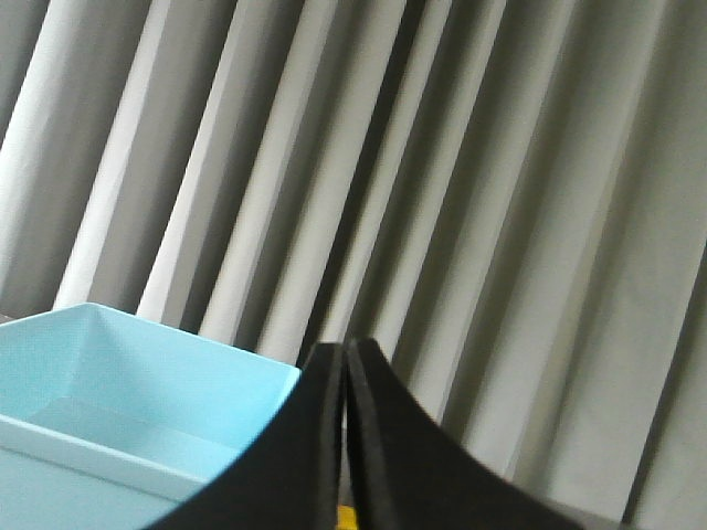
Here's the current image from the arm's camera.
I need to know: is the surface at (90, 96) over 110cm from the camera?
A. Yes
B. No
B
